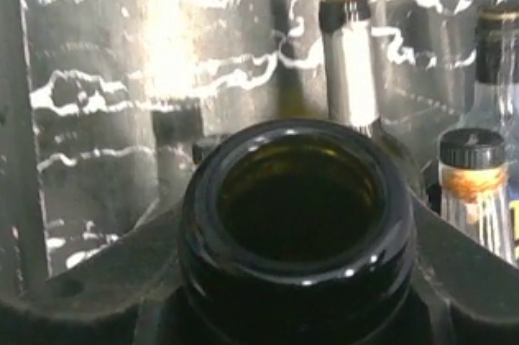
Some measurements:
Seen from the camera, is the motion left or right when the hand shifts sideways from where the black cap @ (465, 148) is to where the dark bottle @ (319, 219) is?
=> left
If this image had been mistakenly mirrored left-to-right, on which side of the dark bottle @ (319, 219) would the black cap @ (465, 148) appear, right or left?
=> left
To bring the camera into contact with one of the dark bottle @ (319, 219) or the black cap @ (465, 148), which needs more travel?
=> the black cap
